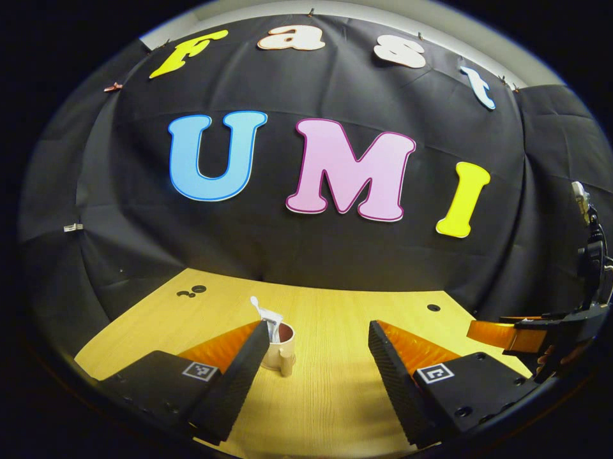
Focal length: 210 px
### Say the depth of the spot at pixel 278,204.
Maybe 0.604 m.

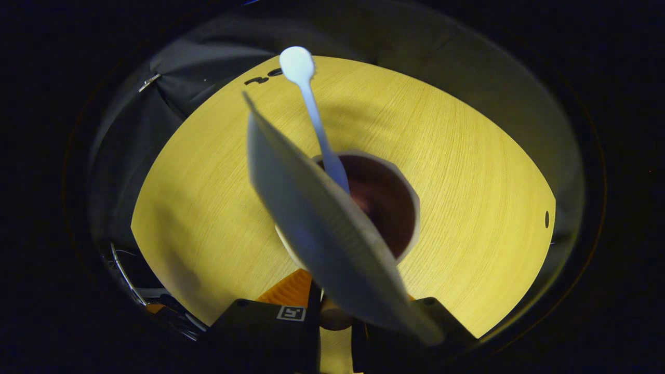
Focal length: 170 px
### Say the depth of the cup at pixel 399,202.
Maybe 0.095 m.

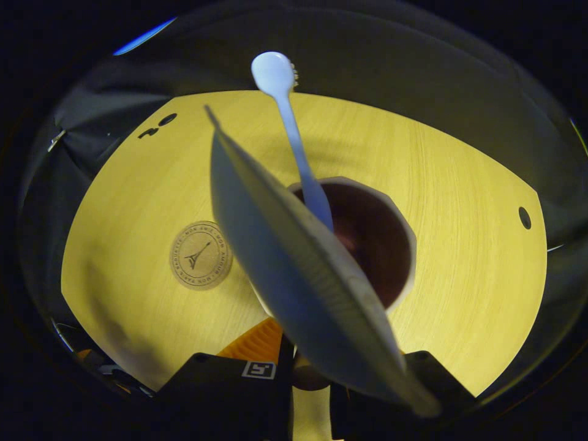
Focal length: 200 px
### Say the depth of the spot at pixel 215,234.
Maybe 0.227 m.

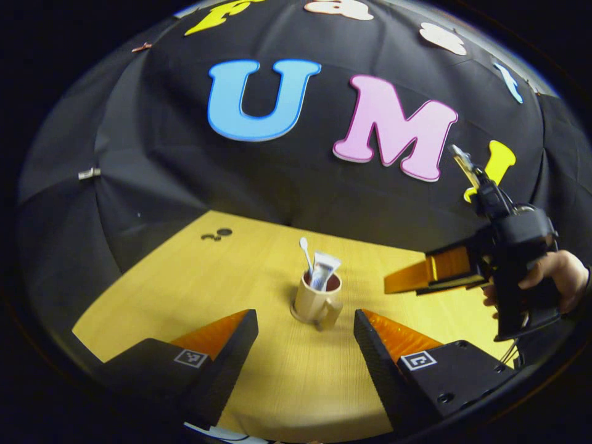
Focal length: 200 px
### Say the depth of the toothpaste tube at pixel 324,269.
Maybe 0.318 m.

